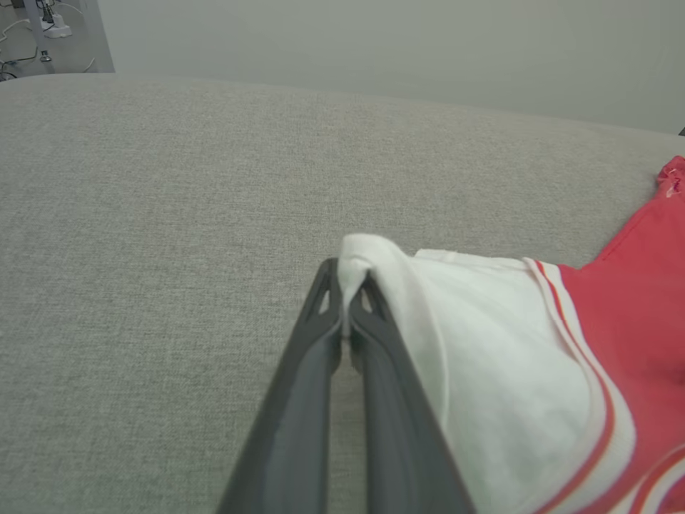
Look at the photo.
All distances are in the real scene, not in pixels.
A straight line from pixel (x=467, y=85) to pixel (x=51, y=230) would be 67.2 cm long.
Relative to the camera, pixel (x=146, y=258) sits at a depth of 18.1 cm.
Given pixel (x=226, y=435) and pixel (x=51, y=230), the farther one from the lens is pixel (x=51, y=230).
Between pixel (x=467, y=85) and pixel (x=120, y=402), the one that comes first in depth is pixel (x=120, y=402).
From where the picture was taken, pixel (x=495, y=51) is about 59.2 cm away.
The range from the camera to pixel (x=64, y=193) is 20.5 cm.
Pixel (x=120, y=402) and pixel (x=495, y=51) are 71.5 cm apart.
